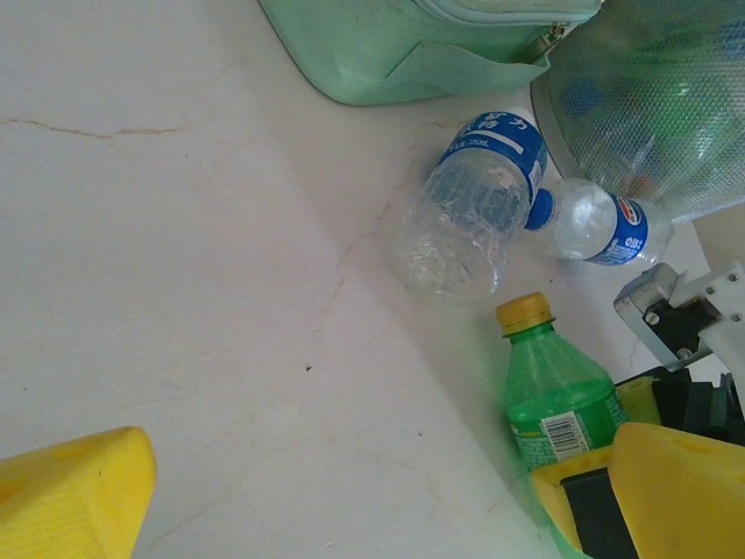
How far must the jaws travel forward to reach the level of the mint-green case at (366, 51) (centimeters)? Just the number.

20.5

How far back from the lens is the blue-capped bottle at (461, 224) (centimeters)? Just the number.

22.3

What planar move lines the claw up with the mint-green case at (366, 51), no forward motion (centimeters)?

left: 0.7, then up: 7.6

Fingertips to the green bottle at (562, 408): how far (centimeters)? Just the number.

17.3

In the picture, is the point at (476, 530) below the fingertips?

yes

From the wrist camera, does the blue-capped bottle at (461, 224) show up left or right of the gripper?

right

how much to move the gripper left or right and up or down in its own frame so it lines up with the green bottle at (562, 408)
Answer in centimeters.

right: 9.5, then down: 8.9

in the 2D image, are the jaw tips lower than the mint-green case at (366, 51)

yes

